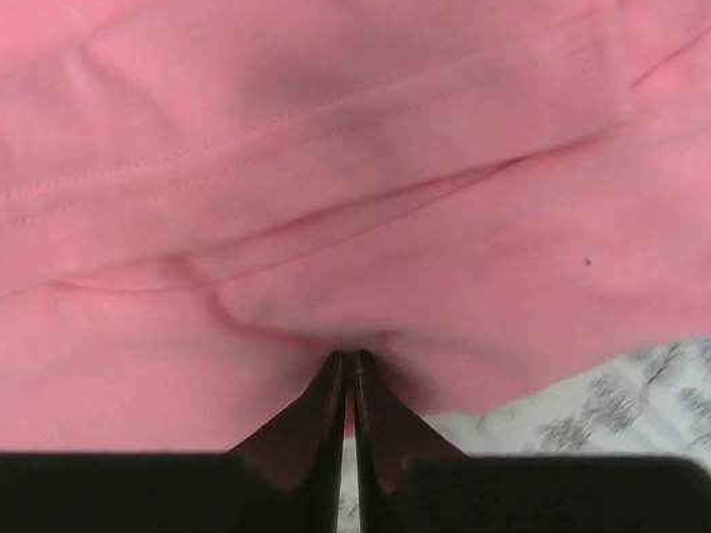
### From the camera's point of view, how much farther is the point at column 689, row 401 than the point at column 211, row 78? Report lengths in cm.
by 2.2 cm

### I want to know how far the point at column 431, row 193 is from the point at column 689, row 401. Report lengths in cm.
That's roughly 9.5 cm.

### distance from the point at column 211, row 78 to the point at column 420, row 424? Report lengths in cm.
Around 9.1 cm, point to point.

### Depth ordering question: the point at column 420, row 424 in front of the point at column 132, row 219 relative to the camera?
yes

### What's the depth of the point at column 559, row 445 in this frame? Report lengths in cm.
I'd estimate 15.5 cm.

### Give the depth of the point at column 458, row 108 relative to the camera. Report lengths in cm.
It's roughly 12.3 cm from the lens.

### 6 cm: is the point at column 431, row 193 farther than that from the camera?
yes

